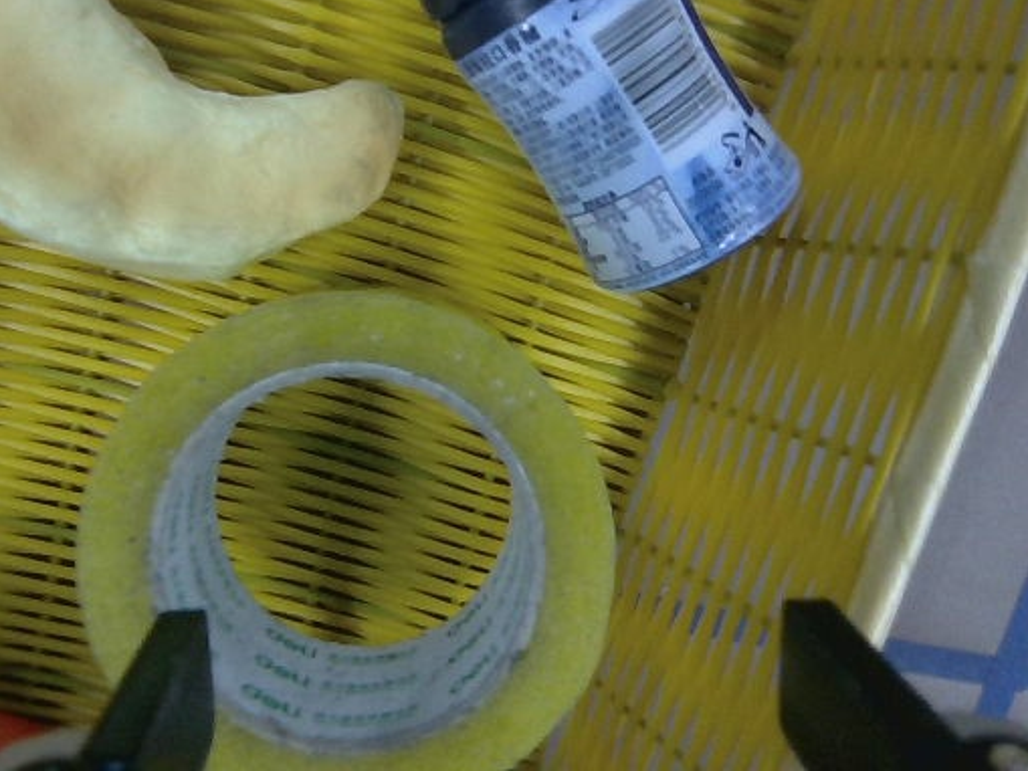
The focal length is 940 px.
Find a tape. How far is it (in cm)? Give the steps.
Pixel: (467, 695)
Opposite edges: (81, 530), (612, 530)
Size in the image = 612 − 81 = 531 px
True size ≈ 10.8 cm
Distance = focal length × true size ÷ size in the image = 940 × 10.8 ÷ 531 = 19.1 cm
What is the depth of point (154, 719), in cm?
11.5
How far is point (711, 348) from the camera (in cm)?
23.3
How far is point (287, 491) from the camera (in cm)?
25.2
